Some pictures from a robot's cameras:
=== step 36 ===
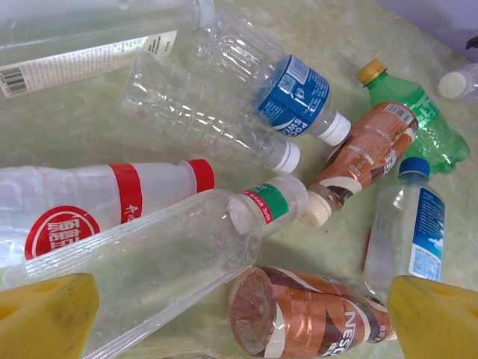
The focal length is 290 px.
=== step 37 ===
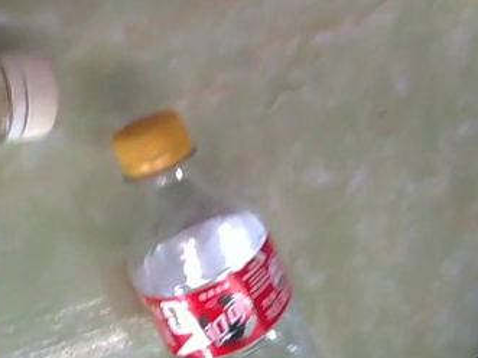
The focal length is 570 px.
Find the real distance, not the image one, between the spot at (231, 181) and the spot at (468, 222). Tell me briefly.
Roughly 0.216 meters in a straight line.
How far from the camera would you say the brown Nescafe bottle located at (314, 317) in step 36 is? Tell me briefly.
0.189 meters.
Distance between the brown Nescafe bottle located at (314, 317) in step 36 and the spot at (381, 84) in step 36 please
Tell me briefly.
0.283 meters
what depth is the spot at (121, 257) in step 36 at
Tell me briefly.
That's 0.145 meters.
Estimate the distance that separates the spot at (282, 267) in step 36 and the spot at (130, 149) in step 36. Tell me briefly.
That's roughly 0.164 meters.
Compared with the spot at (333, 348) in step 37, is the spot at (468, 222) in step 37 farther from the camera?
yes
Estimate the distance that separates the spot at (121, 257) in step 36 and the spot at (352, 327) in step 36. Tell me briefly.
I'd say 0.164 meters.
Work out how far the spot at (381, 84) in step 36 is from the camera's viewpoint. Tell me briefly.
That's 0.347 meters.
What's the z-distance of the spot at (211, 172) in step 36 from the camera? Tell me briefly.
Maybe 0.226 meters.
